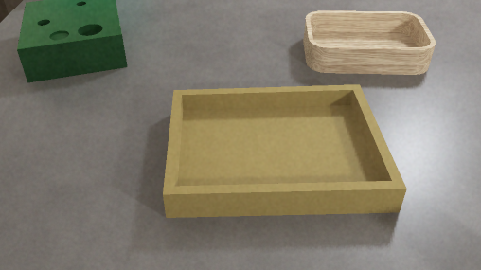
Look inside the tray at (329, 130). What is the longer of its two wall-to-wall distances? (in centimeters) 17.0 cm.
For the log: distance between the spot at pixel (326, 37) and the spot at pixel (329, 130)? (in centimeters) 18.6 cm.
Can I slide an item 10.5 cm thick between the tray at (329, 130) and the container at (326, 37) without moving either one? No.
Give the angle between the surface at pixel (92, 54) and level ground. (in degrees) 90°.
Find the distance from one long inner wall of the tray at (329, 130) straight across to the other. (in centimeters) 12.2 cm.
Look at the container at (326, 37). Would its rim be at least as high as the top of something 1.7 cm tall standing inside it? Yes.
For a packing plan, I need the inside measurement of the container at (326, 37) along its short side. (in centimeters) 8.3 cm.
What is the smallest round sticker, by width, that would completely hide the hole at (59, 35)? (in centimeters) 2.2 cm.
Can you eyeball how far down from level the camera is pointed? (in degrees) 41°.
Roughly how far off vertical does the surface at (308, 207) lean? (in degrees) 0°.
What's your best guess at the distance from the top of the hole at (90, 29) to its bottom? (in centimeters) 1.1 cm.
